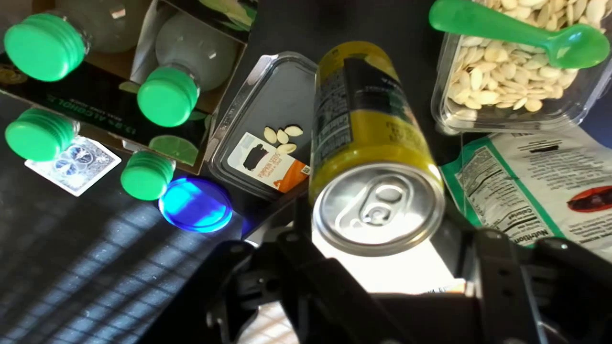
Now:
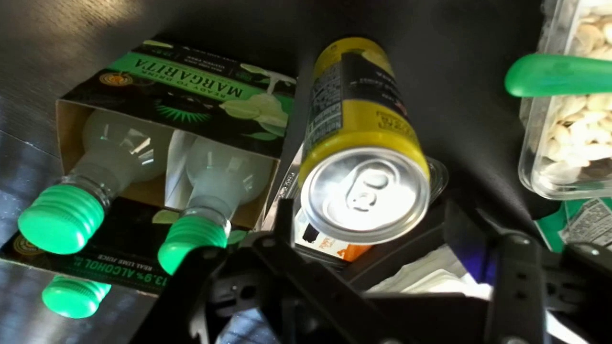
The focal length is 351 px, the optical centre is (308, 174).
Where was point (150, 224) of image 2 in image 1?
[117, 89]
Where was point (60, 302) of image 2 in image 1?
[23, 140]
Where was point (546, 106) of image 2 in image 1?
[455, 48]
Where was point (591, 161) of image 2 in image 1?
[482, 105]
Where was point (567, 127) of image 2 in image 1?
[468, 72]
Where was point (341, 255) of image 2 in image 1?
[277, 186]
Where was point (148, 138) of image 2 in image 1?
[124, 9]
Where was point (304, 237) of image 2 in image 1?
[245, 163]
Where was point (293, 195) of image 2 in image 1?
[241, 118]
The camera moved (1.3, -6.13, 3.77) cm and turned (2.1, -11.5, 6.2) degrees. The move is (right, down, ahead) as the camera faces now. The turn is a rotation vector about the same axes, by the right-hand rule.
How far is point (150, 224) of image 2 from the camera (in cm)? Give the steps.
In image 1: (117, 89)
Lens distortion: small
Without the rotation = (117, 89) rotated by (-2.1, 11.5, -6.2) degrees = (195, 125)
Parallax in y = 125 - 224 = -99 px
Pixels from centre = 125 - 174 = -49 px
Depth = (focal length · move down - pixels from centre · move ahead) / parallax = (351 · (-6.13) - (-49) · 3.77) / (-99) = (-2151.63 - (-184.73)) / (-99) = -1966.9 / (-99) = 19.9 cm
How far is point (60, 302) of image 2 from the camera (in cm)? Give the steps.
In image 1: (23, 140)
Lens distortion: small
Without the rotation = (23, 140) rotated by (-2.1, 11.5, -6.2) degrees = (124, 180)
Parallax in y = 180 - 302 = -122 px
Pixels from centre = 180 - 174 = 6 px
Depth = (focal length · move down - pixels from centre · move ahead) / parallax = (351 · (-6.13) - 6 · 3.77) / (-122) = (-2151.63 - 22.62) / (-122) = -2174.25 / (-122) = 17.8 cm
